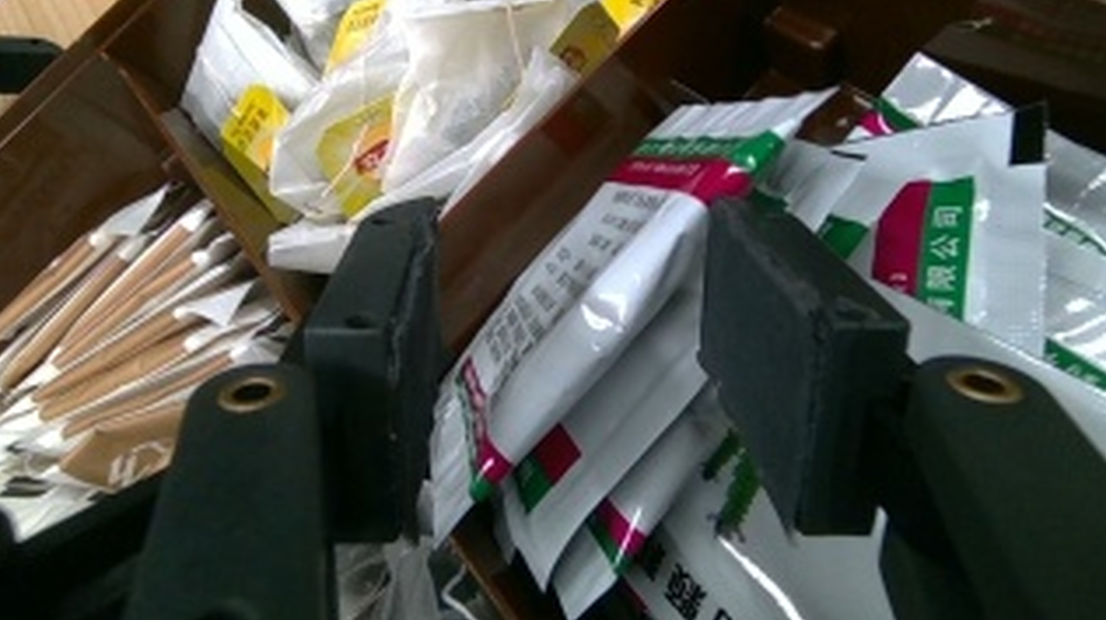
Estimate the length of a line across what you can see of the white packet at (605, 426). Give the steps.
Actual size ~ 1.3 cm
Edges: (578, 405), (639, 453)
Size in pixels = sqrt((639 - 578)**2 + (453 - 405)**2) = 78 px
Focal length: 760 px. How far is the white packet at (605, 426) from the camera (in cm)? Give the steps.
Distance = focal length * actual size / size in pixels = 760 * 1.3 / 78 = 12.7 cm
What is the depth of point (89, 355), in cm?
17.8
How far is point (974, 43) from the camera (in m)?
0.14
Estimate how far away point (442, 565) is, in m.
0.12
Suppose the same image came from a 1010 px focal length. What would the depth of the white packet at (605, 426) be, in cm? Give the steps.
Distance = focal length * actual size / size in pixels = 1010 * 1.3 / 78 = 16.8 cm
